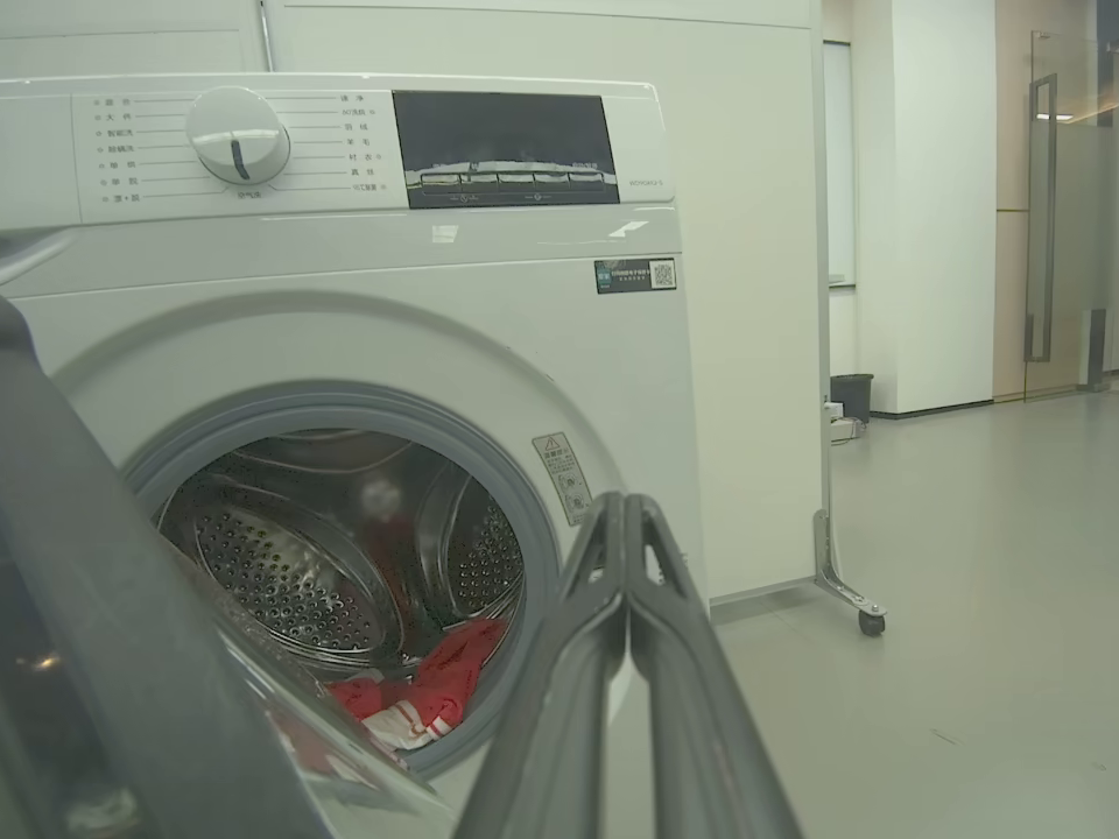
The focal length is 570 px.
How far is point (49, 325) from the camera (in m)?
0.325
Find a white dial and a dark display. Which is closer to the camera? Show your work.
White dial: at (236, 133), depth ≈ 33.9 cm
Dark display: at (506, 148), depth ≈ 39.3 cm
Depths: 33.9 < 39.3
Closer: white dial
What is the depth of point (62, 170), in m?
0.324
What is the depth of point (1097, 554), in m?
1.390
